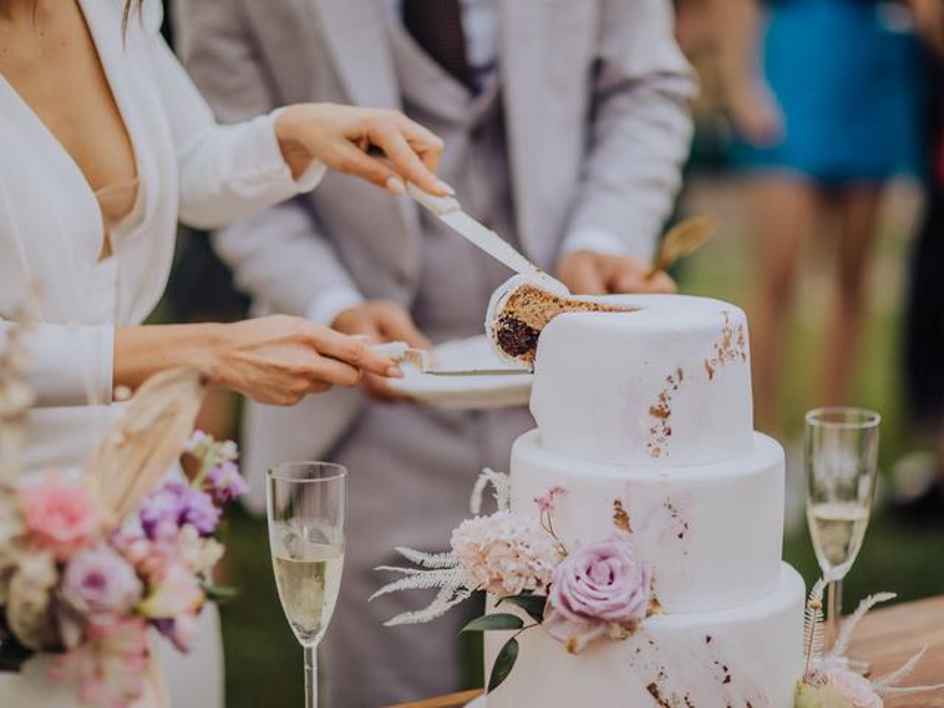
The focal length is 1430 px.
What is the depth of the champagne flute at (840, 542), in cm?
173.5
